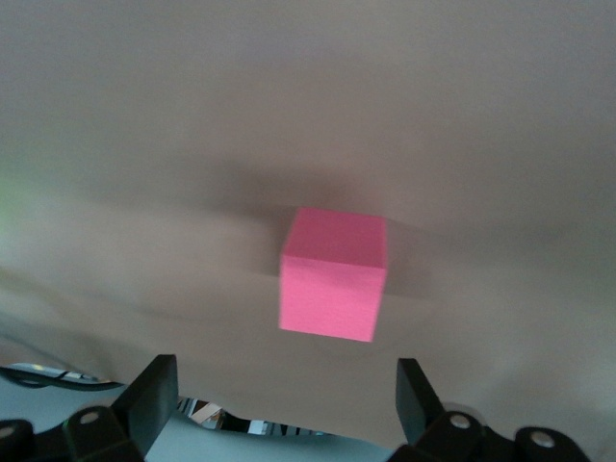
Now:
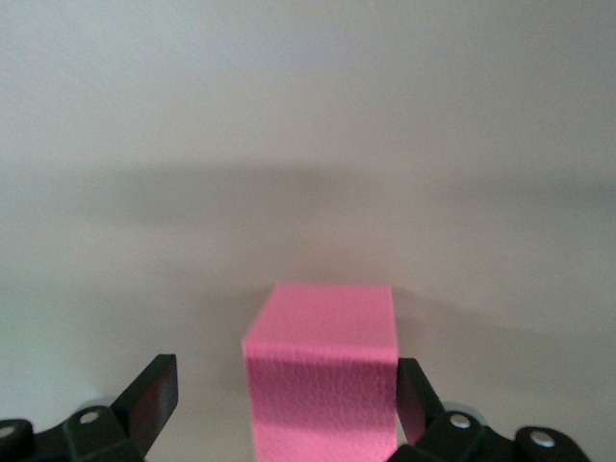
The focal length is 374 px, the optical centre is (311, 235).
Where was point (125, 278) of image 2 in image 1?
[249, 140]
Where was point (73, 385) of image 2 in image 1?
[190, 228]
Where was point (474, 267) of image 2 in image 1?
[575, 149]
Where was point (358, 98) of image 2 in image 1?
out of view
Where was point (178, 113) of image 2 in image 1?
out of view
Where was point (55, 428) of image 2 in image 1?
on the gripper
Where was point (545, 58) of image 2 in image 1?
out of view
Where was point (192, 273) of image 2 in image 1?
[315, 139]
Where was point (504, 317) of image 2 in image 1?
[583, 192]
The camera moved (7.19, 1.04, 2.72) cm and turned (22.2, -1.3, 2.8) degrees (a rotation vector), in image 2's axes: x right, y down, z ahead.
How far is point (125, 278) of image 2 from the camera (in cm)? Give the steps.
Same point in image 1: (249, 140)
Lens distortion: small
Without the rotation = (249, 140) rotated by (-22.2, 1.3, -2.8) degrees = (258, 290)
Shift in x = 258 - 125 = 133 px
Pixels from centre = 258 - 311 = -53 px
Depth = (focal length * move right - pixels from centre * move ahead) / shift = (374 * 7.19 - (-53) * 2.72) / 133 = (2689.06 - (-144.16)) / 133 = 2833.22 / 133 = 21.3 cm
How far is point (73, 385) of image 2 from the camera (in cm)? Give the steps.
Same point in image 1: (190, 228)
Lens distortion: small
Without the rotation = (190, 228) rotated by (-22.2, 1.3, -2.8) degrees = (194, 385)
Shift in x = 194 - 73 = 121 px
Pixels from centre = 194 - 311 = -117 px
Depth = (focal length * move right - pixels from centre * move ahead) / shift = (374 * 7.19 - (-117) * 2.72) / 121 = (2689.06 - (-318.24)) / 121 = 3007.3 / 121 = 24.9 cm
